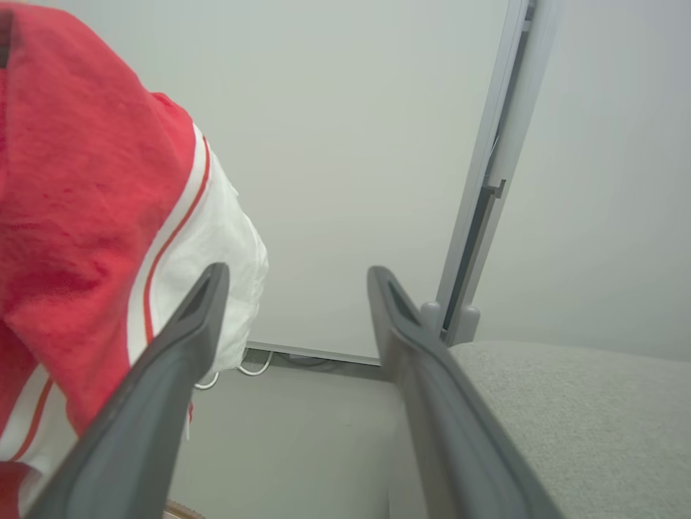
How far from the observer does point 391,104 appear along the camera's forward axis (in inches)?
23.96

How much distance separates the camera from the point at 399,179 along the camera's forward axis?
659mm

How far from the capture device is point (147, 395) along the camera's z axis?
6.0 centimetres

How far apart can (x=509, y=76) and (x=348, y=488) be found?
74.0cm

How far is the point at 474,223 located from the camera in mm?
699

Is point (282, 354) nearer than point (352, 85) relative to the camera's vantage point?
No

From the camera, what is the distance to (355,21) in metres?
0.558

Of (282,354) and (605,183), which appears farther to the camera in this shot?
(282,354)

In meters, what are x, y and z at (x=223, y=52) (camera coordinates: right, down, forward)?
(-0.207, -0.352, 0.571)

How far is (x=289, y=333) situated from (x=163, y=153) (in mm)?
698

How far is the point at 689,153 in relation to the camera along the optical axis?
2.083 ft

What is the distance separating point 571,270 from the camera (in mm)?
728

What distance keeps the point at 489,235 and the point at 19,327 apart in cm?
71.3

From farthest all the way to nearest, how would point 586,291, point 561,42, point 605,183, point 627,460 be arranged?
point 586,291
point 605,183
point 561,42
point 627,460

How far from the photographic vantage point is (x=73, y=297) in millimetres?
103

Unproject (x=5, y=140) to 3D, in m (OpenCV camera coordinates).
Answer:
(-0.102, -0.036, 0.091)

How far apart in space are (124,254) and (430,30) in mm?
614

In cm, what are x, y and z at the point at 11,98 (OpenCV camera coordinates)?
(-9.7, -4.7, 8.8)

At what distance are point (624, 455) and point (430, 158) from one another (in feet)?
1.603

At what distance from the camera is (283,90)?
59.7 cm

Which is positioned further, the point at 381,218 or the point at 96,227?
the point at 381,218

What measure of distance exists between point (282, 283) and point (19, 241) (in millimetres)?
656

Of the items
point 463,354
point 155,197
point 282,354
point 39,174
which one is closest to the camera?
point 39,174
